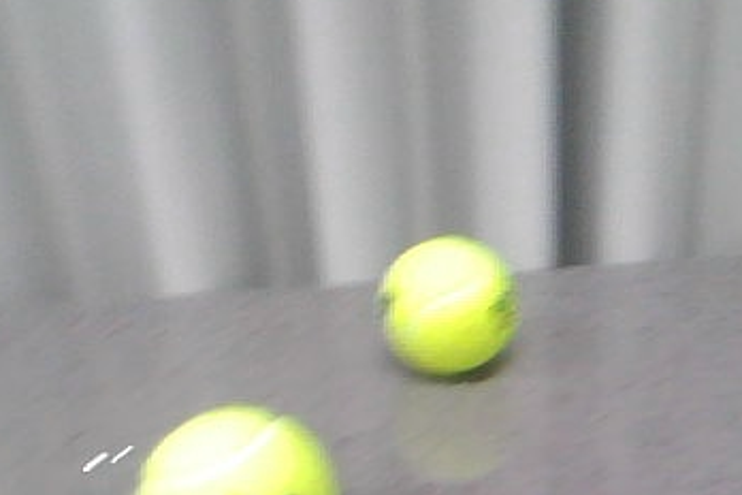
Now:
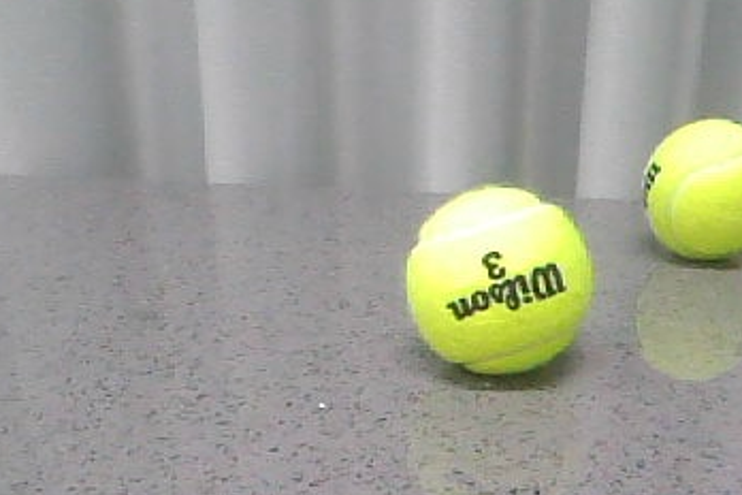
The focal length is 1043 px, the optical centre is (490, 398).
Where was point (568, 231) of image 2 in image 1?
[301, 452]
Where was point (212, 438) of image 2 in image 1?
out of view
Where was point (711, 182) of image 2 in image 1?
[447, 312]
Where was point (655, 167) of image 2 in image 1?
[393, 293]
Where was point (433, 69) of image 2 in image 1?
[155, 175]
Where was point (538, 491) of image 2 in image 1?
out of view
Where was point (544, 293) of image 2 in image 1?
out of view
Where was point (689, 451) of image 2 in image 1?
out of view
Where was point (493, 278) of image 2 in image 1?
out of view
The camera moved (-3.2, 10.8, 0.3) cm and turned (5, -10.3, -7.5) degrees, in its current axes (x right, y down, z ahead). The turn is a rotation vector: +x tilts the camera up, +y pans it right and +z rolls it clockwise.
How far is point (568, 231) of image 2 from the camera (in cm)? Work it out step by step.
Match in image 1: (301, 452)
Lens distortion: small
Without the rotation = (301, 452) rotated by (-5, 10.3, 7.5) degrees = (478, 529)
Parallax in y = 529 - 231 = 298 px
Pixels from centre = 529 - 398 = 131 px
Depth = (focal length × move down - pixels from centre × move ahead) / parallax = (1043 × 10.8 - 131 × 0.3) / 298 = (11264.4 - 39.3) / 298 = 11225.1 / 298 = 37.7 cm
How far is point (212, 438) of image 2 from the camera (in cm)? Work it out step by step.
Match in image 1: out of view, so can't triangulate
Estimated depth ≈ 34.2 cm
